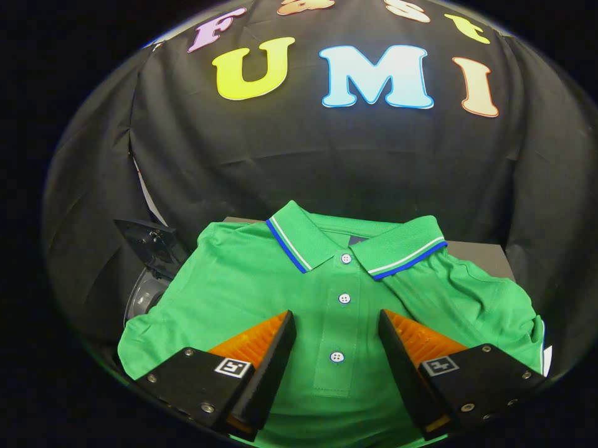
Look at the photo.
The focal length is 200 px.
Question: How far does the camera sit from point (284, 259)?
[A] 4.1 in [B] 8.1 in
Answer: [B]

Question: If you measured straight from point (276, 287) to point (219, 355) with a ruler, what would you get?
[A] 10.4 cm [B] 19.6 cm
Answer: [A]

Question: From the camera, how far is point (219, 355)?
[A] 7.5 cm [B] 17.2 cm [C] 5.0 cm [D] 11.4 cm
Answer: [A]

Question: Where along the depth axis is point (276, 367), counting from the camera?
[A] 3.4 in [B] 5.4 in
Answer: [A]

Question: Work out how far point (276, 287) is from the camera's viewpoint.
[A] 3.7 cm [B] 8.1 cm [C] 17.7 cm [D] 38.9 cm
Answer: [C]

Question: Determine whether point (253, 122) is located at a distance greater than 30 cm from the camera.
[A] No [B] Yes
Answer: [B]

